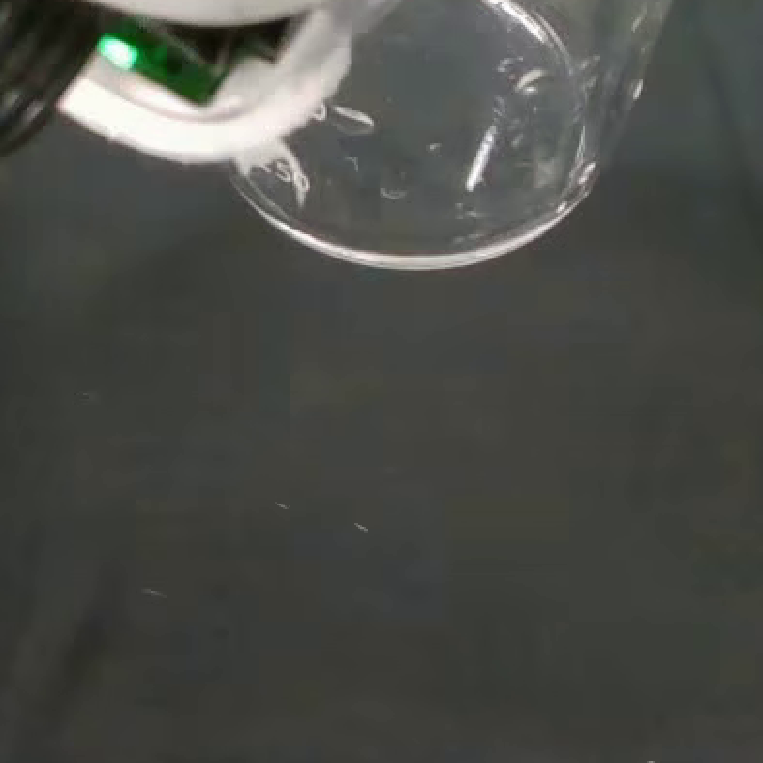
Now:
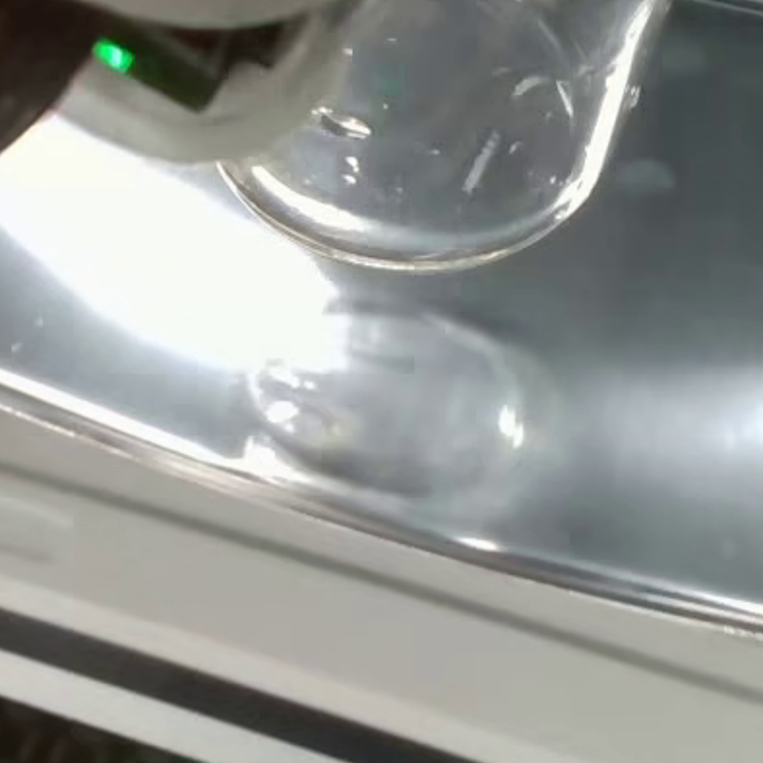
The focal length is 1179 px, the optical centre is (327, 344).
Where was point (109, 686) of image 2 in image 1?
out of view
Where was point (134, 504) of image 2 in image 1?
out of view
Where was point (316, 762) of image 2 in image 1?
out of view
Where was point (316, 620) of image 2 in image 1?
out of view
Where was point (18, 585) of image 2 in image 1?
out of view
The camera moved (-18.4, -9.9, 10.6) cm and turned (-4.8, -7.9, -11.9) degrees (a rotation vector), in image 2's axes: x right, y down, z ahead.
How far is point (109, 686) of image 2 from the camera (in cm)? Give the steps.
Match in image 1: out of view, so can't triangulate
Depth ≈ 19.0 cm
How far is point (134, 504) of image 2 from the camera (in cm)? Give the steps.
Match in image 1: out of view, so can't triangulate
Depth ≈ 20.3 cm
